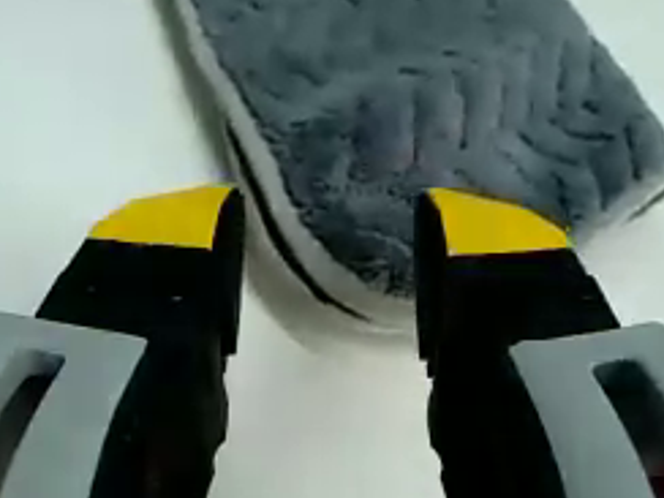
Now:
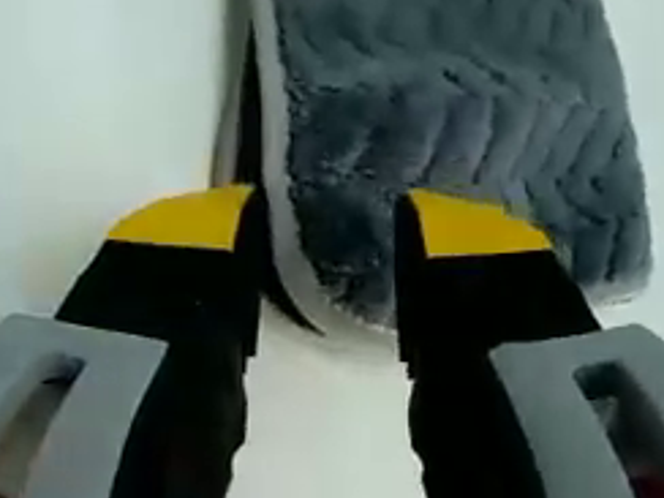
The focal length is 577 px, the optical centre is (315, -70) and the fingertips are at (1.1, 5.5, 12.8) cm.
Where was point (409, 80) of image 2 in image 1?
[370, 88]
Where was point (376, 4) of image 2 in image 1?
[317, 39]
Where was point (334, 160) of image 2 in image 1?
[327, 178]
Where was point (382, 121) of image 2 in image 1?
[357, 129]
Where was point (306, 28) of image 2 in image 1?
[262, 82]
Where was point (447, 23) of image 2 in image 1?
[387, 29]
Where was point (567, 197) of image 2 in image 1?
[566, 130]
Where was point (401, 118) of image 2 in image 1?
[373, 121]
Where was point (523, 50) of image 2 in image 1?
[468, 23]
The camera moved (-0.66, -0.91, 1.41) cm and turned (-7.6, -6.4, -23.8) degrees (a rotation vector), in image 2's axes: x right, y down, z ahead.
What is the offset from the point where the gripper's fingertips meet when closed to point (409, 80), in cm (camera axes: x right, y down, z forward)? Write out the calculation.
In image 1: (370, 88)
Lens distortion: small
Without the rotation = (370, 88) rotated by (7.6, 6.4, 23.8) degrees = (379, 33)
Shift in y = 33 - 80 = -47 px
Pixels from centre = 33 - (-70) = 103 px
Depth = (focal length * move down - pixels from centre * move ahead) / shift = (577 * (-0.91) - 103 * 1.41) / (-47) = (-525.07 - 145.23) / (-47) = -670.3 / (-47) = 14.3 cm
Right of the camera = (x - centre x) * depth / focal length = (409 - 315) * 14.3 / 577 = 2.3 cm
Down from the camera = (y - centre y) * depth / focal length = (80 - (-70)) * 14.3 / 577 = 3.7 cm
Offset = (right, down, depth) - fingertips = (2.3, 3.7, 14.3) - (1.1, 5.5, 12.8) = (1.2, -1.8, 1.5) cm
If I closed now, would that point be between the fingertips? no
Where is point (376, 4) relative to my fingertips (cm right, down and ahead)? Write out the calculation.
In image 1: (317, 39)
Lens distortion: small
Without the rotation = (317, 39) rotated by (7.6, 6.4, 23.8) degrees = (351, -32)
Shift in y = -32 - 4 = -36 px
Pixels from centre = -32 - (-70) = 38 px
Depth = (focal length * move down - pixels from centre * move ahead) / shift = (577 * (-0.91) - 38 * 1.41) / (-36) = (-525.07 - 53.58) / (-36) = -578.65 / (-36) = 16.1 cm
Right of the camera = (x - centre x) * depth / focal length = (376 - 315) * 16.1 / 577 = 1.7 cm
Down from the camera = (y - centre y) * depth / focal length = (4 - (-70)) * 16.1 / 577 = 2.1 cm
Offset = (right, down, depth) - fingertips = (1.7, 2.1, 16.1) - (1.1, 5.5, 12.8) = (0.6, -3.4, 3.3) cm
If I closed now, would that point be between the fingertips? no
